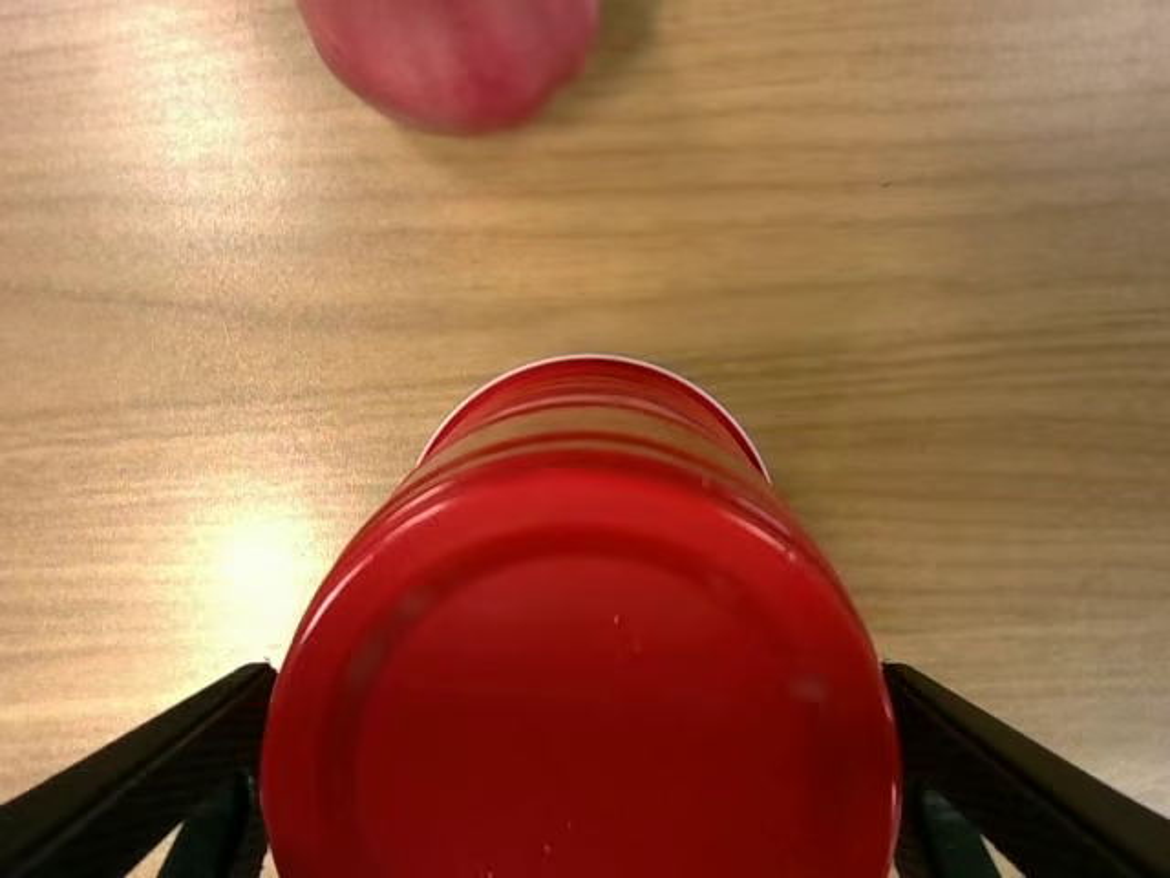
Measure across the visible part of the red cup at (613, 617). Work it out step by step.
Physical size ≈ 5.6 cm
Endpoints: (304, 617), (858, 617)
Apparent size = 858 - 304 = 554 px
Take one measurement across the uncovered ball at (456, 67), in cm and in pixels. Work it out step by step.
Physical size ≈ 5.8 cm
Endpoints: (328, 67), (584, 67)
Apparent size = 584 - 328 = 256 px
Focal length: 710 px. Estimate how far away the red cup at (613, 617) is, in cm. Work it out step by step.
Depth = focal length × physical size / apparent size = 710 × 5.6 / 554 = 7.2 cm
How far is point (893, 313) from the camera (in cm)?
17.7
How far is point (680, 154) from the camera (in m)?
0.176
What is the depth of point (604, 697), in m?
0.071
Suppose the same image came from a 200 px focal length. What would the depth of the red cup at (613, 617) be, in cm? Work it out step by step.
Depth = focal length × physical size / apparent size = 200 × 5.6 / 554 = 2.0 cm
